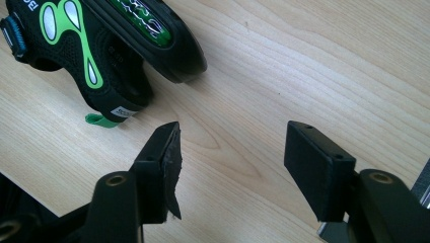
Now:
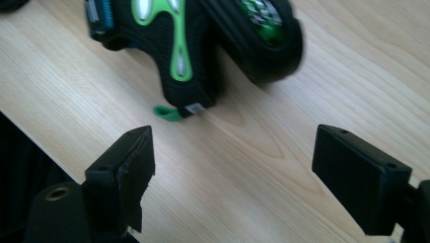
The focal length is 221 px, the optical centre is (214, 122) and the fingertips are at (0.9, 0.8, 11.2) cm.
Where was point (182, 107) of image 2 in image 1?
[108, 112]
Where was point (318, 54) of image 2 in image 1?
[241, 48]
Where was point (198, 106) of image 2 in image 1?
[121, 109]
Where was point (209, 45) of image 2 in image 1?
[124, 53]
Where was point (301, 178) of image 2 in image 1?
[239, 165]
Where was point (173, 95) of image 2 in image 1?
[94, 102]
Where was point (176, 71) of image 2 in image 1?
[90, 80]
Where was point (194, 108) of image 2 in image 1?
[119, 112]
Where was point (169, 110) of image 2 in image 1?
[100, 117]
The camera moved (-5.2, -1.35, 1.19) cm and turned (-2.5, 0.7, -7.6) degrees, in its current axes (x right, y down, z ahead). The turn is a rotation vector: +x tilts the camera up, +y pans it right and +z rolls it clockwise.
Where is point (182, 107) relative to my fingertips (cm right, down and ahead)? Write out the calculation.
Same point in image 1: (108, 112)
Lens distortion: small
Corrected for the turn = (108, 112) rotated by (2.5, -0.7, 7.6) degrees = (107, 88)
Shift in x = 107 − 182 = -75 px
Pixels from centre = 107 − 214 = -107 px
Depth = (focal length × move right − pixels from centre × move ahead) / shift = (221 × (-5.2) − (-107) × 1.19) / (-75) = (-1149.2 − (-127.33)) / (-75) = -1021.87 / (-75) = 13.6 cm
Right of the camera = (x − centre x) × depth / focal length = (182 − 214) × 13.6 / 221 = -2.0 cm
Down from the camera = (y − centre y) × depth / focal length = (107 − 122) × 13.6 / 221 = -0.9 cm
From the fingertips = (right, down, depth) − fingertips = (-2.0, -0.9, 13.6) − (0.9, 0.8, 11.2) = (-2.9, -1.7, 2.4) cm
Would the fingertips close on that exact spot? no
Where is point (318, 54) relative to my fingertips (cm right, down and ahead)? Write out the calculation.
Same point in image 1: (241, 48)
Lens distortion: small
Corrected for the turn = (241, 48) rotated by (2.5, -0.7, 7.6) degrees = (249, 41)
Shift in x = 249 − 318 = -69 px
Pixels from centre = 249 − 214 = 35 px
Depth = (focal length × move right − pixels from centre × move ahead) / shift = (221 × (-5.2) − 35 × 1.19) / (-69) = (-1149.2 − 41.65) / (-69) = -1190.85 / (-69) = 17.3 cm
Right of the camera = (x − centre x) × depth / focal length = (318 − 214) × 17.3 / 221 = 8.1 cm
Down from the camera = (y − centre y) × depth / focal length = (54 − 122) × 17.3 / 221 = -5.3 cm
From the fingertips = (right, down, depth) − fingertips = (8.1, -5.3, 17.3) − (0.9, 0.8, 11.2) = (7.2, -6.1, 6.1) cm
Would the fingertips close on that exact spot? no
